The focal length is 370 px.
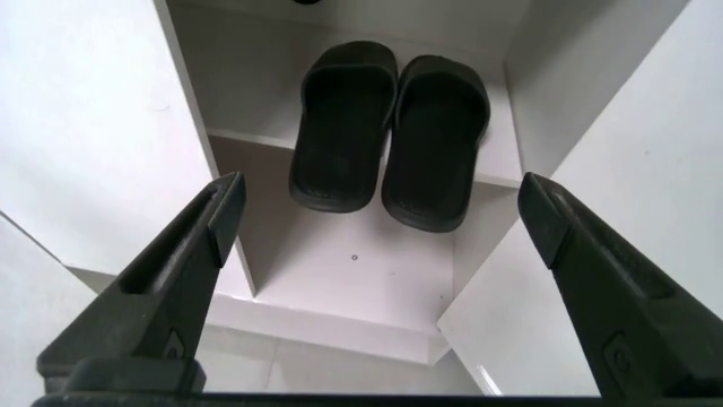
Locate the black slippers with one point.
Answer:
[432,147]

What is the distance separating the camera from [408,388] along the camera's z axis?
599mm

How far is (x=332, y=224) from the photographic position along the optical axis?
59.6 centimetres

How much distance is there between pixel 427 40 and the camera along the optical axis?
44.2cm

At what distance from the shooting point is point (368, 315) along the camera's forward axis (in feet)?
1.69

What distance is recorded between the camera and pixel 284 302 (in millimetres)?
523

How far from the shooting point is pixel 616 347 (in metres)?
0.08

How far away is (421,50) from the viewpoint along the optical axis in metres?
0.44

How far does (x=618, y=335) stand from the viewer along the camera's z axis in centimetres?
8.1
